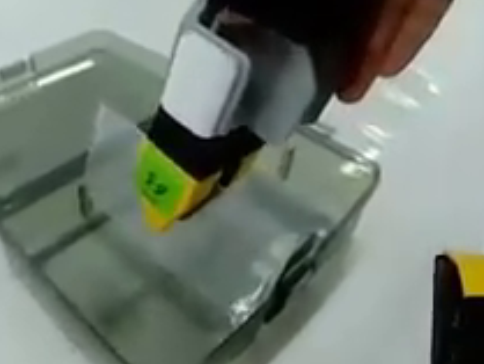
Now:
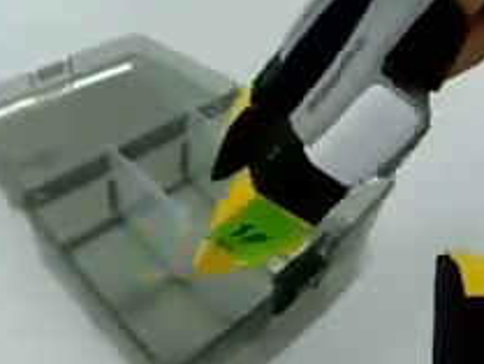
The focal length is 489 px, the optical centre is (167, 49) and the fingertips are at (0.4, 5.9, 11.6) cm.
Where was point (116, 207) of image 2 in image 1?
[87, 213]
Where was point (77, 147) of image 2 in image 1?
[43, 150]
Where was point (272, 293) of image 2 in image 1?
[265, 300]
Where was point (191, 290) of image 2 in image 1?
[171, 300]
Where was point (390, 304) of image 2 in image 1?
[380, 308]
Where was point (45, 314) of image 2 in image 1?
[18, 330]
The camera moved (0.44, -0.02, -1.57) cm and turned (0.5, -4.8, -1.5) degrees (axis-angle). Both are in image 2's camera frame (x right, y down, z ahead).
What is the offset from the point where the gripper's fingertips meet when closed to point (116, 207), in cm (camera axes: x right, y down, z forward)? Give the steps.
In image 1: (87, 213)
Lens distortion: small
With the camera's turn undone = (87, 213) rotated by (-0.5, 4.8, 1.5) degrees = (124, 214)
Shift in x = 124 - 116 = 8 px, too small to triangulate
Depth by eye ≈ 26.6 cm
Right of the camera ≈ -2.9 cm
Down from the camera ≈ 9.0 cm
From the fingertips = (right, down, depth) - fingertips = (-2.9, 9.0, 26.6) - (0.4, 5.9, 11.6) = (-3.3, 3.1, 15.0) cm
If I closed now, would that point be between the fingertips? no
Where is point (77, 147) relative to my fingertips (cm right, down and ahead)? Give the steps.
In image 1: (43, 150)
Lens distortion: small
With the camera's turn undone = (43, 150) rotated by (-0.5, 4.8, 1.5) degrees = (83, 150)
Shift in x = 83 - 77 = 6 px, too small to triangulate
Depth by eye ≈ 28.0 cm
Right of the camera ≈ -5.3 cm
Down from the camera ≈ 5.7 cm
From the fingertips = (right, down, depth) - fingertips = (-5.3, 5.7, 28.0) - (0.4, 5.9, 11.6) = (-5.7, -0.2, 16.4) cm
If I closed now, would that point be between the fingertips? no
